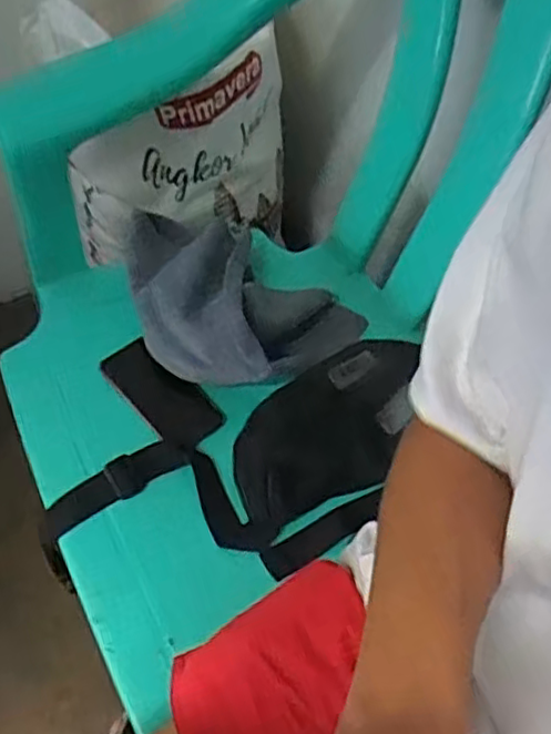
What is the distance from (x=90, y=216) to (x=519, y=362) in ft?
2.650

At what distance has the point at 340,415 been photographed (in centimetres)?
67.7

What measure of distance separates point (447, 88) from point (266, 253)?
0.868 ft

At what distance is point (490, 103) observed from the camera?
0.612 metres

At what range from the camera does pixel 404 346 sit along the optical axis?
0.712 meters

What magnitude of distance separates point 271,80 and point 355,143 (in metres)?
0.235

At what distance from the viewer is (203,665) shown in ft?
1.678

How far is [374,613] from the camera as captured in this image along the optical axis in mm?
355

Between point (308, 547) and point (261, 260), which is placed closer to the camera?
point (308, 547)

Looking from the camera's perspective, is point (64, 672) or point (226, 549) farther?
point (64, 672)

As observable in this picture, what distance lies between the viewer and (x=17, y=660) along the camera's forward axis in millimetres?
1002

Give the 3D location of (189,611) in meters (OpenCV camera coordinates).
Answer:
(-0.077, 0.218, 0.628)

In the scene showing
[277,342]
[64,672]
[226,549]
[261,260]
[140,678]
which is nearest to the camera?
[140,678]

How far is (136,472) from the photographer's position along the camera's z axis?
27.05 inches

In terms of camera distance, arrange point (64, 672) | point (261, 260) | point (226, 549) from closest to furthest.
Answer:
point (226, 549) → point (261, 260) → point (64, 672)

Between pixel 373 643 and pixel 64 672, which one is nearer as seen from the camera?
pixel 373 643

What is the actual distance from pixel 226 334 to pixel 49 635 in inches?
23.94

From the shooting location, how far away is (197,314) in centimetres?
71.5

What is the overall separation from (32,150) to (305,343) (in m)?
0.323

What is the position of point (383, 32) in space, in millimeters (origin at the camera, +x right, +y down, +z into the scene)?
(139, -436, 970)

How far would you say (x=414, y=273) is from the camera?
763 millimetres

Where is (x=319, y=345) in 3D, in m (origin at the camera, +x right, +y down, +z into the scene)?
(0.046, -0.022, 0.762)

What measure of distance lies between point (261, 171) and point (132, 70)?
34.9 centimetres
